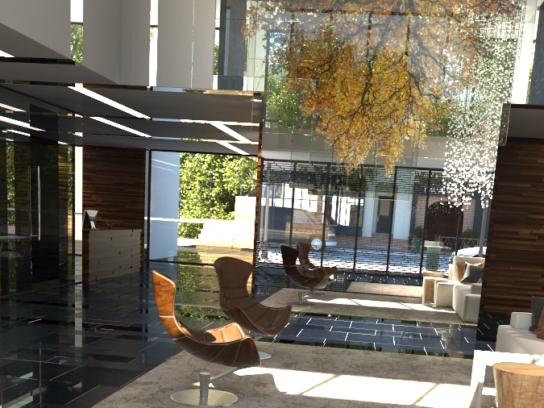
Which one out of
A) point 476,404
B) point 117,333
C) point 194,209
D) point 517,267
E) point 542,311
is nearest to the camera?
point 476,404

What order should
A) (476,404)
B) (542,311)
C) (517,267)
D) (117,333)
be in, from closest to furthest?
1. (476,404)
2. (542,311)
3. (117,333)
4. (517,267)

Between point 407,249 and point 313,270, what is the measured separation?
46.4 inches

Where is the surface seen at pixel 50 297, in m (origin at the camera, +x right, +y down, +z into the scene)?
(-3.16, 1.34, 10.00)

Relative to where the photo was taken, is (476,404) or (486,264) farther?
(486,264)

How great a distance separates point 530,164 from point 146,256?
10522 millimetres

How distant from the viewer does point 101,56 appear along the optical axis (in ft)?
28.2

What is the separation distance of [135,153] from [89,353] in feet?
40.5

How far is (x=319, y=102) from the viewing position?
307 inches

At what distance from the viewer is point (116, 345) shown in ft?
22.2

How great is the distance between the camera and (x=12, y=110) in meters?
10.1

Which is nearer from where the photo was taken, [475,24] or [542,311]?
[542,311]

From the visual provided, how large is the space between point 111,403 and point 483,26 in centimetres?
538

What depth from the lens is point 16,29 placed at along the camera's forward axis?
673 centimetres

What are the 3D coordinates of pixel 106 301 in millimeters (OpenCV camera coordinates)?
(-2348, 1385, 9921)

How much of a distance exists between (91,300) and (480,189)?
5.53 metres

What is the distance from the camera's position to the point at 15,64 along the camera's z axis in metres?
8.35

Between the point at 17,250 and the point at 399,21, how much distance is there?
19.9 feet

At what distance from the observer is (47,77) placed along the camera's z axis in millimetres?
9033

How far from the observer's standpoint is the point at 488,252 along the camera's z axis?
11167 millimetres

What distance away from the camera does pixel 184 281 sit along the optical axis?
13.5 metres

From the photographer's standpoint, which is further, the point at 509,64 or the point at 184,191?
the point at 184,191

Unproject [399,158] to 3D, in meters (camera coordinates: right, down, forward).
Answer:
(1.36, -0.47, 7.65)
